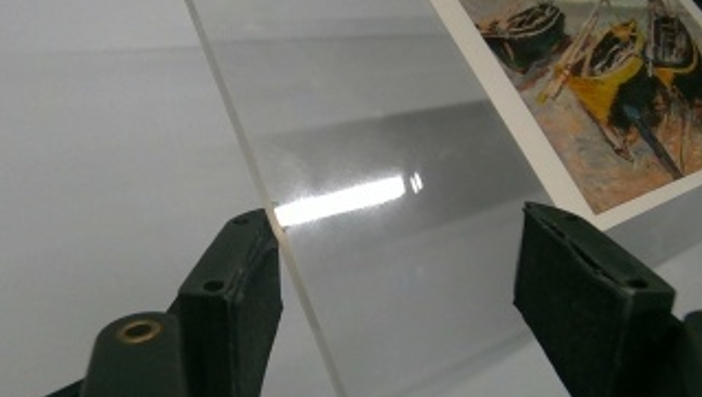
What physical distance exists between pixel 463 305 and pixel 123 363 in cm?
14.6

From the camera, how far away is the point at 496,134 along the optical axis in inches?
10.36

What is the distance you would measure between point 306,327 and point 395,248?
5.2 cm

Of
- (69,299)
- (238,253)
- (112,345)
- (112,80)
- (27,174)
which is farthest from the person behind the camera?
(112,80)

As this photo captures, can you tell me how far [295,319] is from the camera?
0.161 metres

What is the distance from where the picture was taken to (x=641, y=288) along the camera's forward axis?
0.068m

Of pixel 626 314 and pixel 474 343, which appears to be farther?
pixel 474 343

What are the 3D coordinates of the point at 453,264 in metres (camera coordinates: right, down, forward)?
(0.042, 0.027, 0.196)

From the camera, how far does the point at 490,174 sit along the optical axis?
0.240 metres

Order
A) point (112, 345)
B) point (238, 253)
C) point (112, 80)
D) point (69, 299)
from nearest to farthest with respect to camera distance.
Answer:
1. point (112, 345)
2. point (238, 253)
3. point (69, 299)
4. point (112, 80)

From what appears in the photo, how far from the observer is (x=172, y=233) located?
169 mm

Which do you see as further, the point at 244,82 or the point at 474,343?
the point at 244,82

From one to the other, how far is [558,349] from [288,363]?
91mm

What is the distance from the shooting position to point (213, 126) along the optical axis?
209 mm

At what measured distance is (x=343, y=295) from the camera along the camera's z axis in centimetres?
17.3

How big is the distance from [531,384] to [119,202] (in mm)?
164

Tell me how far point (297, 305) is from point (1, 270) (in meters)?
0.093

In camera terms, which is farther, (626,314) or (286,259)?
(286,259)

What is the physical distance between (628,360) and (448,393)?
99 millimetres

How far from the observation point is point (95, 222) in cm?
16.4

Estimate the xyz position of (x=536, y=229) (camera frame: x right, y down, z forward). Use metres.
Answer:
(0.037, 0.006, 0.094)

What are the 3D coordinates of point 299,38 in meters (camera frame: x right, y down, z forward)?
(-0.029, -0.090, 0.272)

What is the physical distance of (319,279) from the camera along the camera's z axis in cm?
17.4
